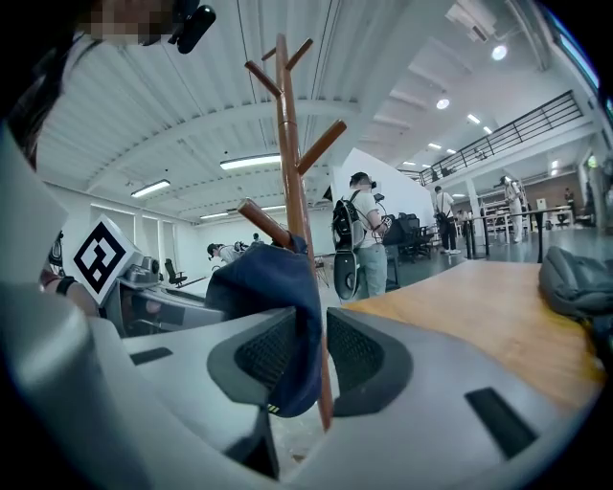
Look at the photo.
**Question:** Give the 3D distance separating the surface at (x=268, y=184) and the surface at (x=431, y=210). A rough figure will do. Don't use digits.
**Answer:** five hundred sixty centimetres

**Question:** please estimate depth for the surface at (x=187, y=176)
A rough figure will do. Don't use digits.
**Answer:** two hundred seventy-two centimetres

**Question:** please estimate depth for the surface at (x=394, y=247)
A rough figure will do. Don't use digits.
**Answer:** one hundred sixty-six centimetres

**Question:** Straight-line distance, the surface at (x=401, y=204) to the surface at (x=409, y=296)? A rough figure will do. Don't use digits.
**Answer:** four hundred three centimetres

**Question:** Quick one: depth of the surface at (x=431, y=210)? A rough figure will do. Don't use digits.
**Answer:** four hundred sixteen centimetres

